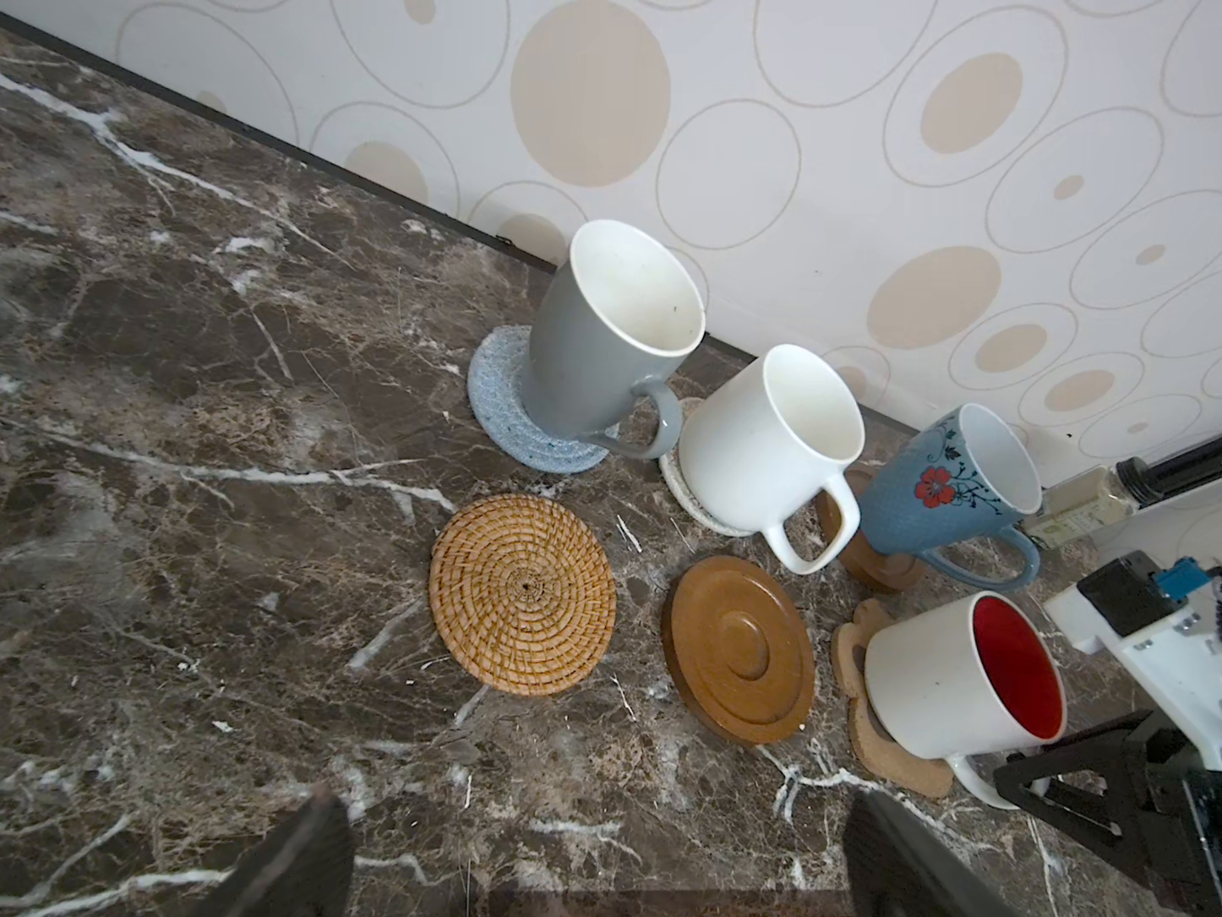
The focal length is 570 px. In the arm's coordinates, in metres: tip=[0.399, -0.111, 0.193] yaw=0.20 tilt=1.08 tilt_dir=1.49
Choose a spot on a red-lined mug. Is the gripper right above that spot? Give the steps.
Red-lined mug: at (964, 685)
Where the gripper would land: (391, 864)
Error right in the image ≈ 0.290 m
Error up in the image ≈ 0.080 m
Image right, in the arm's axes = (cos(yaw), sin(yaw)) = (cos(0.20), sin(0.20)) = (0.980, 0.199)
Image up, in the arm's axes = (-sin(yaw), cos(yaw)) = (-0.199, 0.980)
Move = error right * image right + error up * image up = 0.290 * (0.980, 0.199) + 0.080 * (-0.199, 0.980) = (0.268, 0.136) m
Goal = tip + move = (0.399, -0.111) + (0.268, 0.136) = (0.667, 0.025) m
Length of the move = sqrt(0.268^2 + 0.136^2) = 0.301 m
Lined up (within 0.02 m)? 0.301 >= 0.02, so no
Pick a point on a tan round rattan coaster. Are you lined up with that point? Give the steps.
Tan round rattan coaster: at (519, 586)
Where the gripper would land: (391, 864)
Error right in the image ≈ 0.044 m
Error up in the image ≈ 0.120 m
Image right, in the arm's axes = (cos(yaw), sin(yaw)) = (cos(0.20), sin(0.20)) = (0.980, 0.199)
Image up, in the arm's axes = (-sin(yaw), cos(yaw)) = (-0.199, 0.980)
Move = error right * image right + error up * image up = 0.044 * (0.980, 0.199) + 0.120 * (-0.199, 0.980) = (0.019, 0.126) m
Goal = tip + move = (0.399, -0.111) + (0.019, 0.126) = (0.418, 0.015) m
Length of the move = sqrt(0.019^2 + 0.126^2) = 0.127 m
Lined up (within 0.02 m)? 0.127 >= 0.02, so no
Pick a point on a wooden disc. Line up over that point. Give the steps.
Wooden disc: at (739, 652)
Where the gripper would land: (391, 864)
Error right in the image ≈ 0.188 m
Error up in the image ≈ 0.105 m
Image right, in the arm's axes = (cos(yaw), sin(yaw)) = (cos(0.20), sin(0.20)) = (0.980, 0.199)
Image up, in the arm's axes = (-sin(yaw), cos(yaw)) = (-0.199, 0.980)
Move = error right * image right + error up * image up = 0.188 * (0.980, 0.199) + 0.105 * (-0.199, 0.980) = (0.163, 0.140) m
Goal = tip + move = (0.399, -0.111) + (0.163, 0.140) = (0.562, 0.029) m
Length of the move = sqrt(0.163^2 + 0.140^2) = 0.215 m
Lined up before moving (within 0.02 m)? 0.215 >= 0.02, so no
